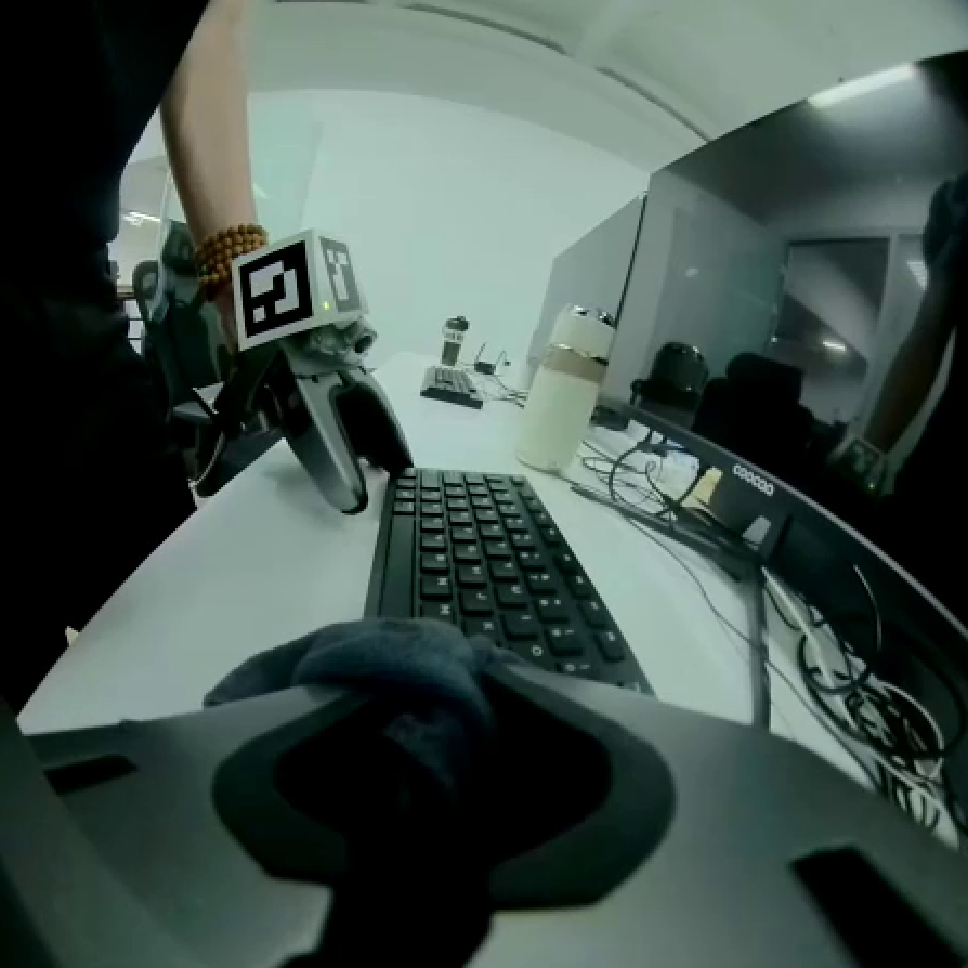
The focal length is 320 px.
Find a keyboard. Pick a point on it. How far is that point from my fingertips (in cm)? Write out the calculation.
Where the fingertips would meet: pixel (424, 662), depth ≈ 10.7 cm
Keyboard: pixel (449, 386), depth ≈ 71.5 cm
Forward = object depth - fingertip depth = 71.5 - 10.7 = 60.8 cm
Right of the fingertips ≈ 1.7 cm
Down from the fingertips ≈ -33.4 cm
Straight-line distance = sqrt(forward^2 + right^2 + down^2) = sqrt(60.8^2 + 1.7^2 + (-33.4)^2) = 69.4 cm
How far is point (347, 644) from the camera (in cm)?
9.7
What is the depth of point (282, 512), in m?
0.216
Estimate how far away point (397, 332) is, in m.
2.064
